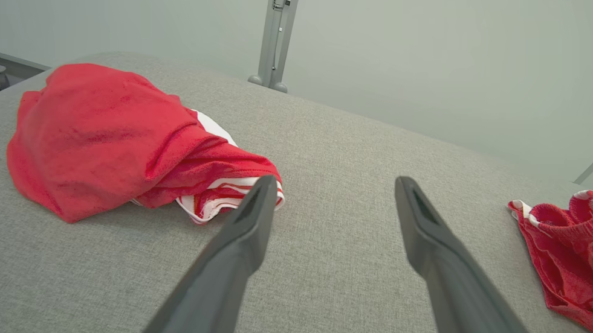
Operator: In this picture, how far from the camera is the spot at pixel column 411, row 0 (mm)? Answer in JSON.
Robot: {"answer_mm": 614}
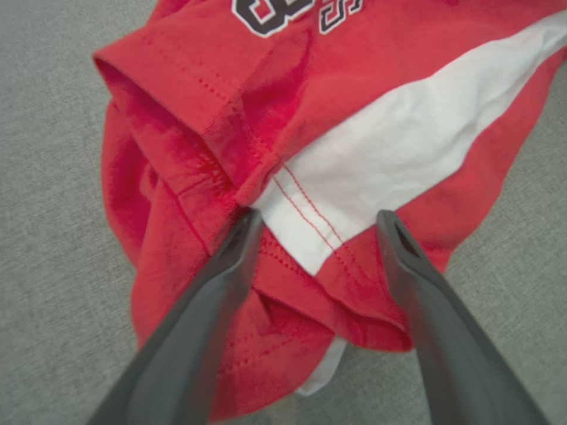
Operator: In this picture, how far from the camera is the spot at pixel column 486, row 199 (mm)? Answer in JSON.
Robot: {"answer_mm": 106}
